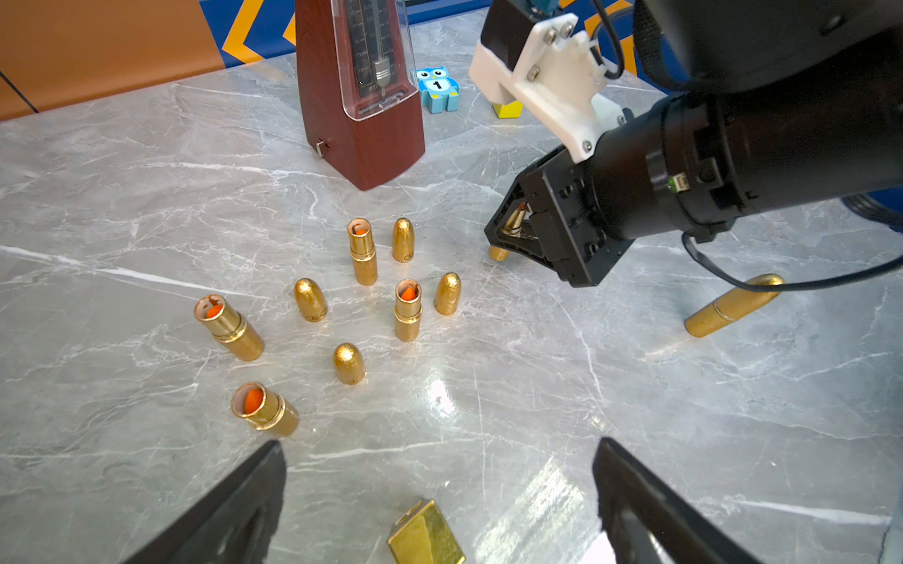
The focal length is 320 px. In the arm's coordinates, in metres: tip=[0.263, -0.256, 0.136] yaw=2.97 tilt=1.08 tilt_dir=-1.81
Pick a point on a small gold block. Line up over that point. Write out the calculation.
Small gold block: at (426, 535)
Where the gripper would land: (418, 483)
Gap right in the picture ≈ 0.000 m
Gap up in the picture ≈ -0.021 m
Picture right, in the arm's axes = (cos(yaw), sin(yaw)) = (cos(2.97), sin(2.97)) = (-0.985, 0.171)
Picture up, in the arm's axes = (-sin(yaw), cos(yaw)) = (-0.171, -0.985)
Move = gap right · picture right + gap up · picture up = 0.000 · (-0.985, 0.171) + (-0.021) · (-0.171, -0.985) = (0.004, 0.021) m
New position = tip + move = (0.263, -0.256) + (0.004, 0.021) = (0.267, -0.235) m
Length of the move = √(0.004² + 0.021²) = 0.021 m
Lined up to begin with (within 0.02 m)? 0.021 ≥ 0.02, so no
